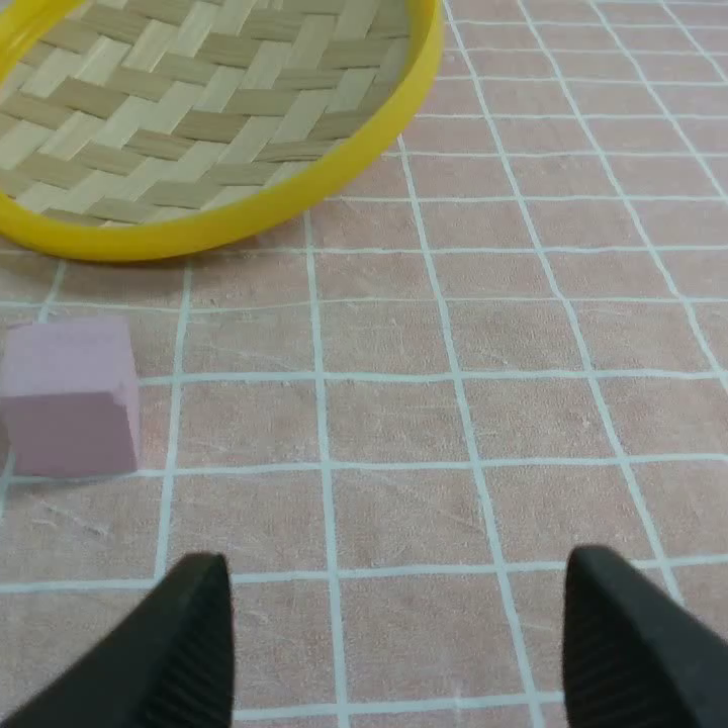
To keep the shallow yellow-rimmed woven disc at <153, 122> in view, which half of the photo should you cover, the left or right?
right
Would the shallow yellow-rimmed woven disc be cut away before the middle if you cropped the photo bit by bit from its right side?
no
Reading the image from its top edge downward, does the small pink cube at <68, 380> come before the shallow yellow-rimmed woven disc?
no
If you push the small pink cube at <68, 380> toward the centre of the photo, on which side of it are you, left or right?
left
